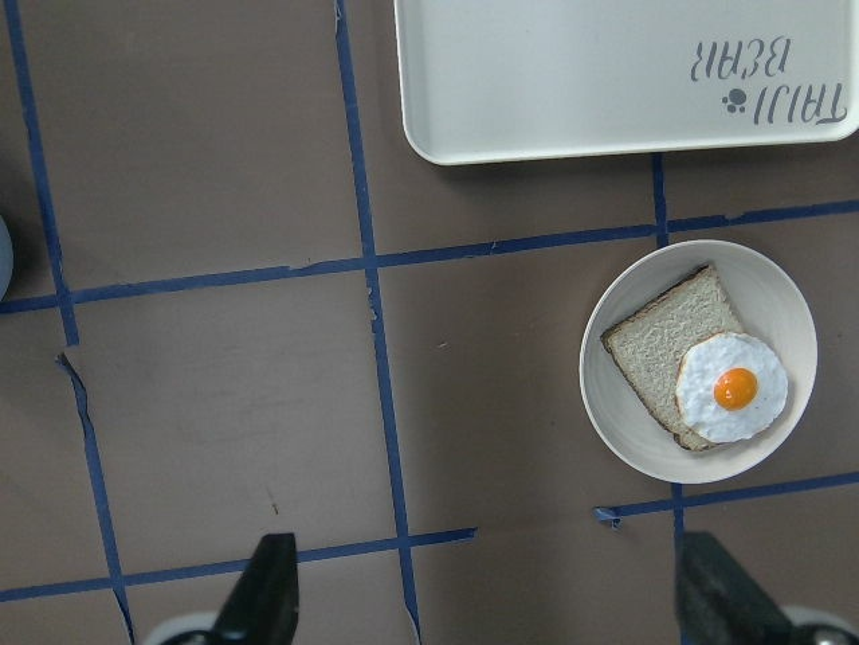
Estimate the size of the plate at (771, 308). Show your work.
Real span ≈ 20.1 cm
Opposite edges: (698, 241), (698, 483)
Apparent span = 483 − 241 = 242 px
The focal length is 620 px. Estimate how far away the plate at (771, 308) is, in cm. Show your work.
Distance = focal length × real span / apparent span = 620 × 20.1 / 242 = 51.5 cm
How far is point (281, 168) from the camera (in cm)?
48.9
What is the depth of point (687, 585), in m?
0.14
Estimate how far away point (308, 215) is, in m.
0.49
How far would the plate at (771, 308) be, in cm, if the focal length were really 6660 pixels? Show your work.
Distance = focal length × real span / apparent span = 6660 × 20.1 / 242 = 553.2 cm
